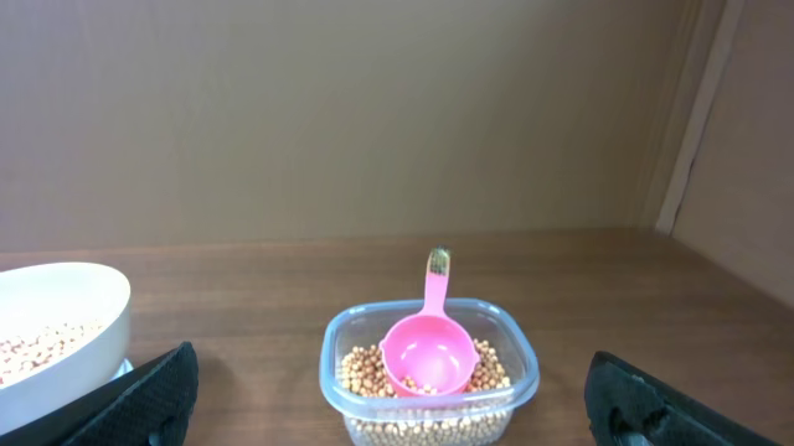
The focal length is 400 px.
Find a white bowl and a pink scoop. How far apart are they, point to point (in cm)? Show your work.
White bowl: at (56, 292), depth ≈ 36.1 cm
Pink scoop: at (431, 354), depth ≈ 34.7 cm
Offset in the image plane ≈ 34.2 cm
Depth offset = 36.1 - 34.7 = 1.4 cm
Straight-line distance = √(offset in the image plane² + depth offset²) = √(34.2² + 1.4²) = 34.2 cm
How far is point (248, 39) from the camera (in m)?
0.523
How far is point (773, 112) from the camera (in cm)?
51.7
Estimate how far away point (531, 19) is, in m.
0.552
